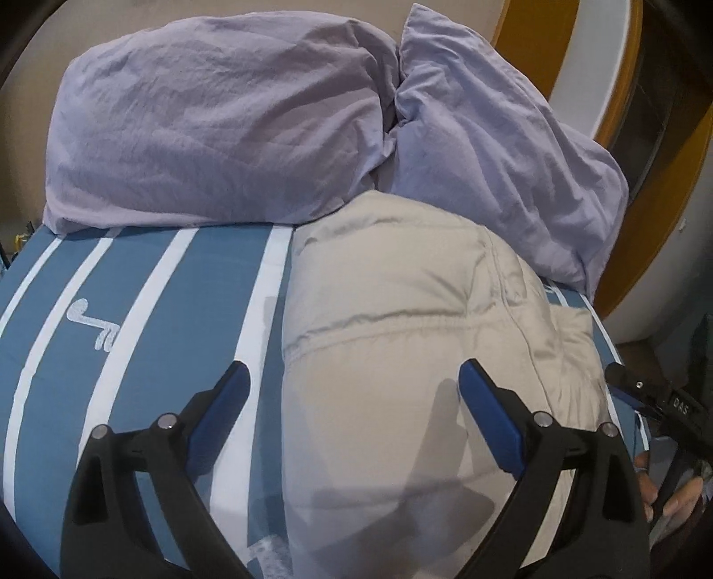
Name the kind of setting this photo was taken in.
a bedroom
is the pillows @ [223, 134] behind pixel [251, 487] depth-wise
Yes.
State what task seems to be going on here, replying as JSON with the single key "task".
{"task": "handling or arranging bedding"}
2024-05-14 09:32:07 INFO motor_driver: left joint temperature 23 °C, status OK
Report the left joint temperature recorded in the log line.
23 °C
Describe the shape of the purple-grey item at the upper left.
a puffy, rounded rectangle
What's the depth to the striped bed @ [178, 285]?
It's roughly 26 cm from the lens.
